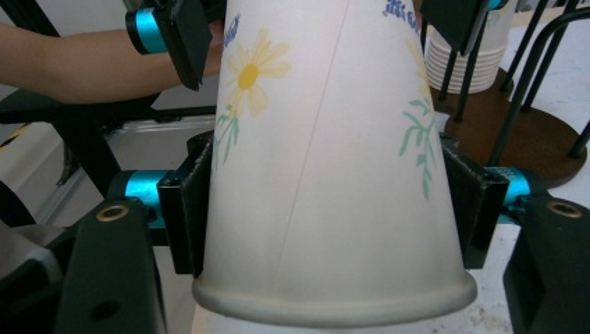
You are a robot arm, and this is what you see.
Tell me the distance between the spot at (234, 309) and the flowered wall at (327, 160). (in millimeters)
Estimated: 35 mm.
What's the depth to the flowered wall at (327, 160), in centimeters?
Somewhere near 6.0 cm.
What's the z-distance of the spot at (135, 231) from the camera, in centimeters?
I'd say 6.3 cm.
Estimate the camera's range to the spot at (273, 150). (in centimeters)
Somewhere near 6.2 cm.
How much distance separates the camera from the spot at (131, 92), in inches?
Maybe 14.1 in.
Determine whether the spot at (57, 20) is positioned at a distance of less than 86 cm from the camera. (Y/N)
N
